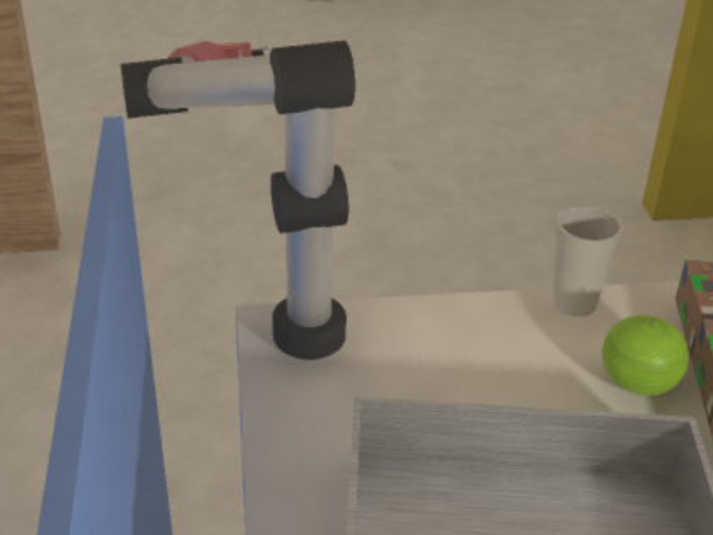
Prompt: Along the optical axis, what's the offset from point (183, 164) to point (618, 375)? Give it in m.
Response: -1.62 m

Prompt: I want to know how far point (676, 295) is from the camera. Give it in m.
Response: 1.22 m

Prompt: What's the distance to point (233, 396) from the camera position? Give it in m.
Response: 2.00 m

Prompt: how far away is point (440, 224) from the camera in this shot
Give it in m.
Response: 2.48 m

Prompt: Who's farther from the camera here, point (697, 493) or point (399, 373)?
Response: point (399, 373)

